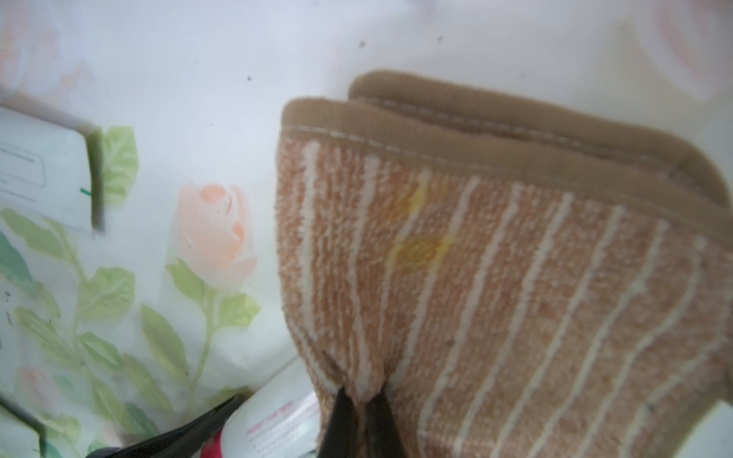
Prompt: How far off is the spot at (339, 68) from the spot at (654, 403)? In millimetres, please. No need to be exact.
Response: About 146 millimetres

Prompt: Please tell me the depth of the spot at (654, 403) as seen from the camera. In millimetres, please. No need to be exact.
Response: About 81 millimetres

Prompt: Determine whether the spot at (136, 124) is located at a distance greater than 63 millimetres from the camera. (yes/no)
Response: Yes

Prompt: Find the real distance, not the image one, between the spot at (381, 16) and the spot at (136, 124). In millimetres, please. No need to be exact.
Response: About 115 millimetres

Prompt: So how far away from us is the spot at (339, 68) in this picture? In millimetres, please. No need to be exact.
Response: About 92 millimetres

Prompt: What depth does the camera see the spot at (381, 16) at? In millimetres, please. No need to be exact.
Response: About 85 millimetres

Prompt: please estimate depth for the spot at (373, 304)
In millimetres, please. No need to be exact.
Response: About 85 millimetres

